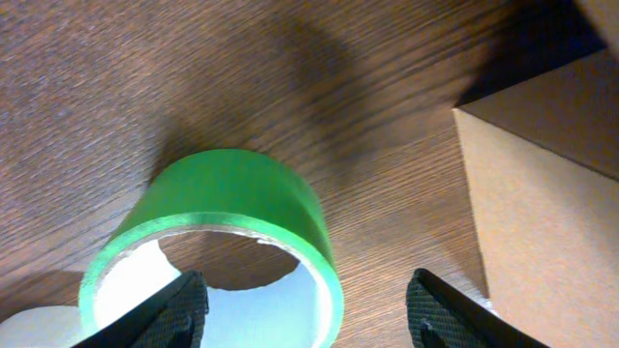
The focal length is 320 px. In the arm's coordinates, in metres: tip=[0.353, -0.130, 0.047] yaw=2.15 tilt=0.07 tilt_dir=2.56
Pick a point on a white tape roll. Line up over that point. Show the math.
White tape roll: pixel (29, 327)
Spot straight below the gripper: (307, 266)
Error right in the image ≈ -0.138 m
Error up in the image ≈ -0.067 m
Image right, in the arm's axes = (cos(yaw), sin(yaw)) = (cos(2.15), sin(2.15)) = (-0.547, 0.837)
Image up, in the arm's axes = (-sin(yaw), cos(yaw)) = (-0.837, -0.547)
Move = error right × image right + error up × image up = -0.138 × (-0.547, 0.837) + (-0.067) × (-0.837, -0.547) = (0.132, -0.079) m
Target = tip + move = (0.353, -0.130) + (0.132, -0.079) = (0.485, -0.209) m
Length of the move = √(0.132² + (-0.079)²) = 0.154 m
Lined up already (within 0.02 m)? 0.154 ≥ 0.02, so no
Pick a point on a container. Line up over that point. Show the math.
Container: pixel (542, 184)
Spot straight below the gripper: (307, 266)
Error right in the image ≈ 0.067 m
Error up in the image ≈ 0.030 m
Image right, in the arm's axes = (cos(yaw), sin(yaw)) = (cos(2.15), sin(2.15)) = (-0.547, 0.837)
Image up, in the arm's axes = (-sin(yaw), cos(yaw)) = (-0.837, -0.547)
Move = error right × image right + error up × image up = 0.067 × (-0.547, 0.837) + 0.030 × (-0.837, -0.547) = (-0.062, 0.040) m
Target = tip + move = (0.353, -0.130) + (-0.062, 0.040) = (0.291, -0.090) m
Length of the move = √((-0.062)² + 0.040²) = 0.074 m
Lined up already (within 0.02 m)? 0.074 ≥ 0.02, so no
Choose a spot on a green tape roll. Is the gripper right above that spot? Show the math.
Green tape roll: pixel (233, 222)
Spot straight below the gripper: (307, 266)
Error right in the image ≈ -0.022 m
Error up in the image ≈ 0.018 m
Image right, in the arm's axes = (cos(yaw), sin(yaw)) = (cos(2.15), sin(2.15)) = (-0.547, 0.837)
Image up, in the arm's axes = (-sin(yaw), cos(yaw)) = (-0.837, -0.547)
Move = error right × image right + error up × image up = -0.022 × (-0.547, 0.837) + 0.018 × (-0.837, -0.547) = (-0.003, -0.028) m
Target = tip + move = (0.353, -0.130) + (-0.003, -0.028) = (0.350, -0.158) m
Length of the move = √((-0.003)² + (-0.028)²) = 0.028 m
Lined up (within 0.02 m)? 0.028 ≥ 0.02, so no
